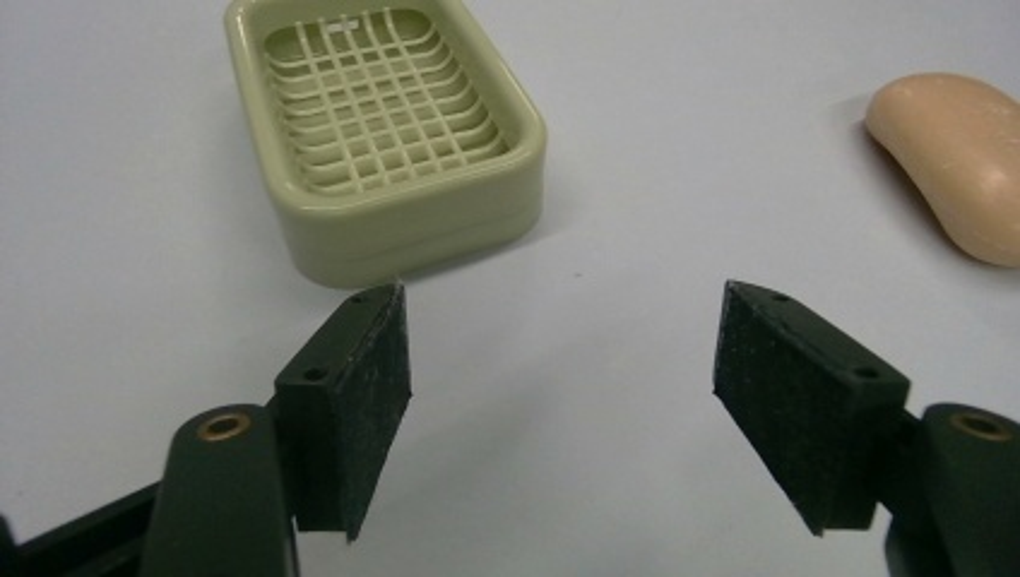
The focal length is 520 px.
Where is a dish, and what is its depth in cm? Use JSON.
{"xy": [383, 126], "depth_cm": 18.5}
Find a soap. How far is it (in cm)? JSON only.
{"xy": [963, 157], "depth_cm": 18.1}
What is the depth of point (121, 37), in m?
0.23
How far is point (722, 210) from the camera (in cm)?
19.1
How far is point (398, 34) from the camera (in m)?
0.21
